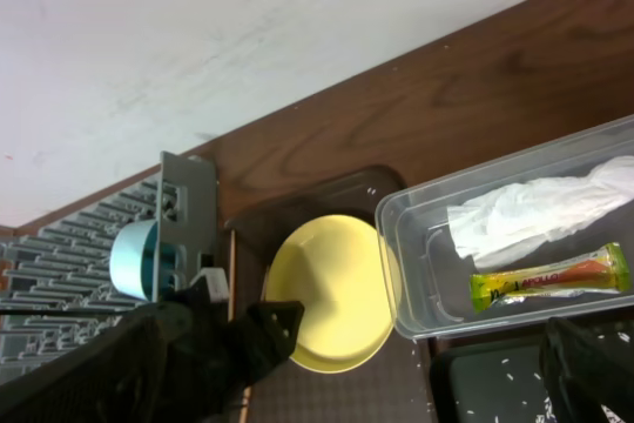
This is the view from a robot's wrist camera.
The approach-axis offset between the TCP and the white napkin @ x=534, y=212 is 0.259 metres.
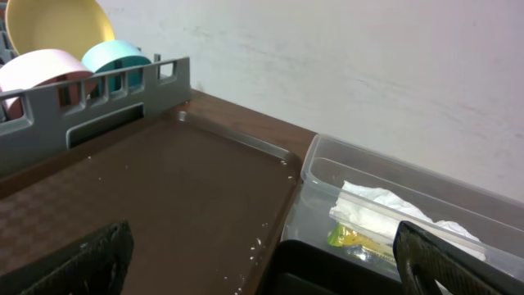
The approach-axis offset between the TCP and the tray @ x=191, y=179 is 0.251 metres.
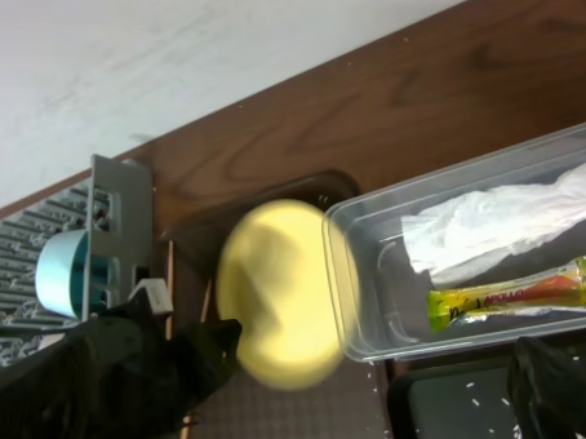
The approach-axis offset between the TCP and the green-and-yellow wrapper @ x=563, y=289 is 0.213 metres.
